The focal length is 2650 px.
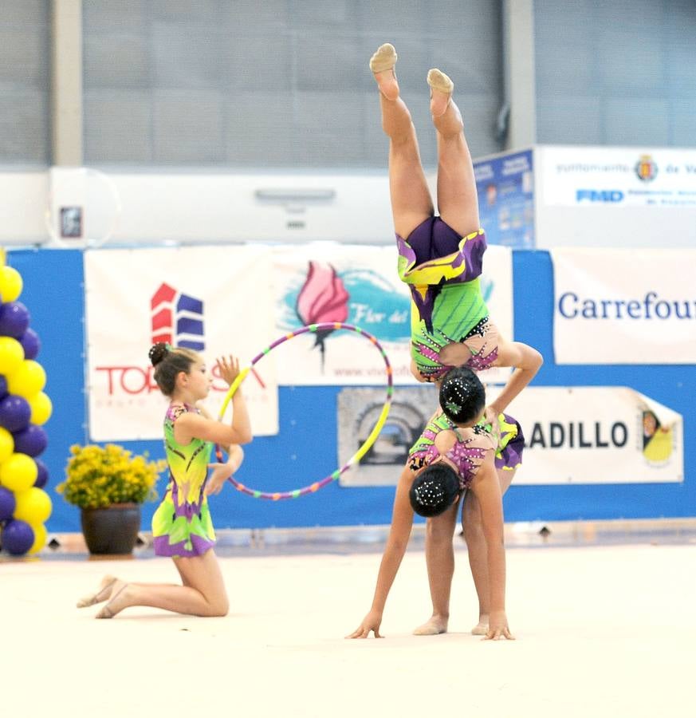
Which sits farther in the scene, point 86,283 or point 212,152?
point 212,152

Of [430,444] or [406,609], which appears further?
[406,609]

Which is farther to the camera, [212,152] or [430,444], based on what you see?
[212,152]

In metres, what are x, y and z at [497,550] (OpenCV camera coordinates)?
(0.44, 0.56, 7.80)

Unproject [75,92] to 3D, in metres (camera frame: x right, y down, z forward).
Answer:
(-3.25, -3.18, 31.65)

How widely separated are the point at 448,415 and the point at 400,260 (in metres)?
0.79

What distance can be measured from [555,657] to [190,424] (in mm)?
3112

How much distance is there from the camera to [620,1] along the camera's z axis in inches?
1359

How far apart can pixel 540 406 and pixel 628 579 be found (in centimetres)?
561

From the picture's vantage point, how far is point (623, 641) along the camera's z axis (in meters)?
7.54

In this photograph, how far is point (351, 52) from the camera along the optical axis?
1320 inches

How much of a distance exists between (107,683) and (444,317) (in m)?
2.40

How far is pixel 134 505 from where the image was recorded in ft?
52.2

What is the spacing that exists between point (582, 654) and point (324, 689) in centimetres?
118

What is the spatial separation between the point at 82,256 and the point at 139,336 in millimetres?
622

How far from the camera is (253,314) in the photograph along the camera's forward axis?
55.6 ft

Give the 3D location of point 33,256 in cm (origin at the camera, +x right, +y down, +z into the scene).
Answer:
(-199, -65, 1678)

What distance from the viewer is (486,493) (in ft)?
26.1

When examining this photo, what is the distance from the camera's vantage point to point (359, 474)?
17.1 meters

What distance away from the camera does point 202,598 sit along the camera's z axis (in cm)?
965

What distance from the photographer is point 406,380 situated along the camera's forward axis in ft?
56.6

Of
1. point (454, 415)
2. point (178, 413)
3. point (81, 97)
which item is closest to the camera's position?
point (454, 415)

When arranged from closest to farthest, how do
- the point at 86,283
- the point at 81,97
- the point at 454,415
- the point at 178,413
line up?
the point at 454,415 → the point at 178,413 → the point at 86,283 → the point at 81,97
